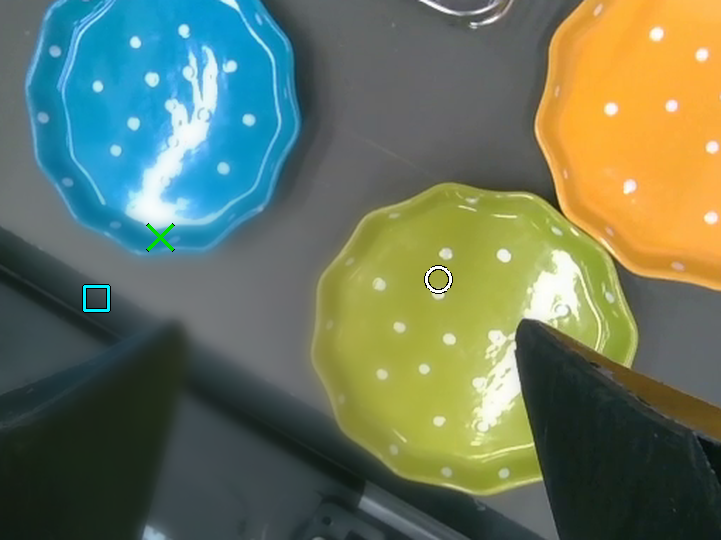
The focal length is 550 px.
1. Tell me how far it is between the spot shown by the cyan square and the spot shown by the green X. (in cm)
8.7
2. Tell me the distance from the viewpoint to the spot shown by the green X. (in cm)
37.8
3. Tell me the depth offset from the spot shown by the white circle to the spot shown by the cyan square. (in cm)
7.2
